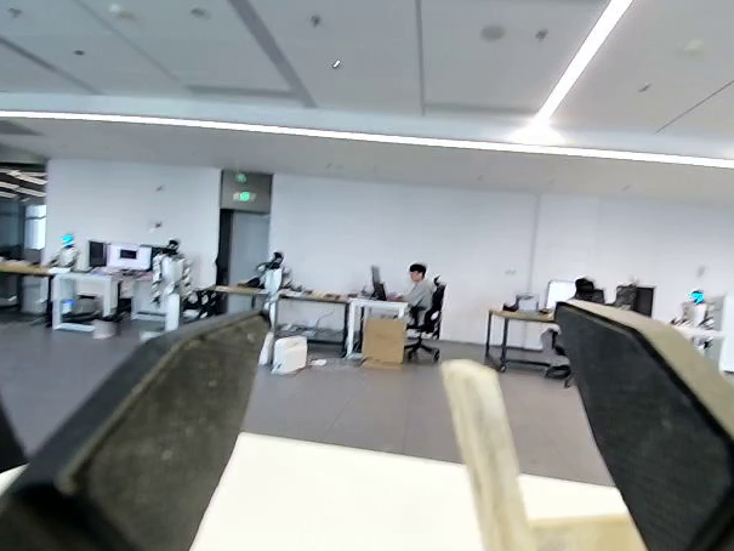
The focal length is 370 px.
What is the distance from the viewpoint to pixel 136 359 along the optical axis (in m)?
0.06

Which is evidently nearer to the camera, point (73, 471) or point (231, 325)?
point (73, 471)

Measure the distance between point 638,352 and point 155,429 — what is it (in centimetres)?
8.0

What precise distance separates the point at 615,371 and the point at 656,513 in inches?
0.94

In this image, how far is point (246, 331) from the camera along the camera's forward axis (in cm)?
8.6

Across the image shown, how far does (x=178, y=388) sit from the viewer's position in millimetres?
63

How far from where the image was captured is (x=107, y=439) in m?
0.05

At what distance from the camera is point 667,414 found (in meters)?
0.05

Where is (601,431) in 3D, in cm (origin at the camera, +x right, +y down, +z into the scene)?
(4.9, 3.3, 7.2)

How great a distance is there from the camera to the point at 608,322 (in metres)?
0.07

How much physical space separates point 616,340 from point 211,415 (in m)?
0.08

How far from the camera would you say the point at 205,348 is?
7.0 centimetres

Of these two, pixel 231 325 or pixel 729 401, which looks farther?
pixel 231 325

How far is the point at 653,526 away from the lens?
55mm

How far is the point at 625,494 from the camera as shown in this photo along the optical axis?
0.209ft

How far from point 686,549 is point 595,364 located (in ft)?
0.11

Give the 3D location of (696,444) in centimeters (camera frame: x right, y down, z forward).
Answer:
(4.6, 2.4, 4.6)

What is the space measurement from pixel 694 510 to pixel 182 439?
79mm

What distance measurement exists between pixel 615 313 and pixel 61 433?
0.10 meters

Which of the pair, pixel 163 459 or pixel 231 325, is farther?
pixel 231 325

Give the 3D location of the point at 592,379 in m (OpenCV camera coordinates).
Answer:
(0.048, 0.022, 0.074)
